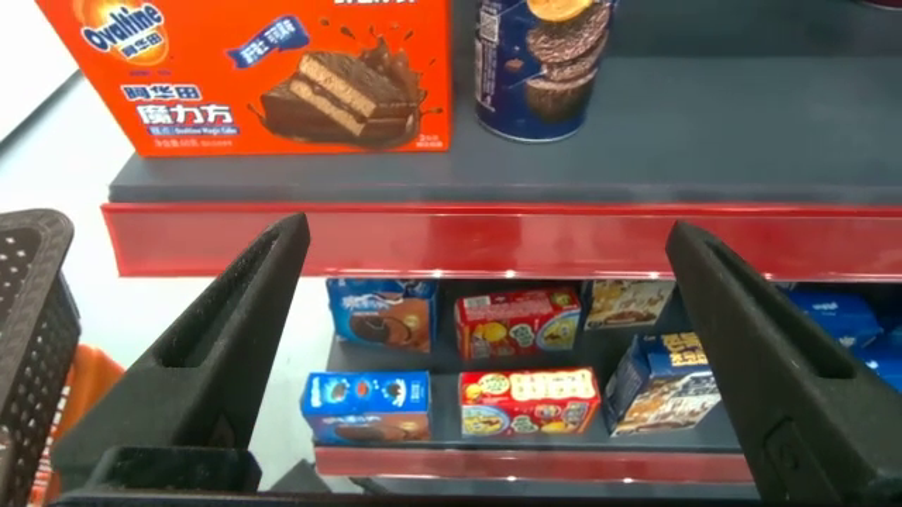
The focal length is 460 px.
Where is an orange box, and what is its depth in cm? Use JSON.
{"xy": [227, 76], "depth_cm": 21.6}
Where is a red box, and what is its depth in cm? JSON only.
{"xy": [515, 402], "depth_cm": 48.3}
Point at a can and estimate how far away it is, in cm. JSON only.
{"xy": [540, 35], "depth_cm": 20.9}
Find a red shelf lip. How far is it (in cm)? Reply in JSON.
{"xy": [512, 240], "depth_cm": 23.2}
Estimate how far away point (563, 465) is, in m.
0.536
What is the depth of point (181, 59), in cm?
21.0
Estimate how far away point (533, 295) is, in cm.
55.4
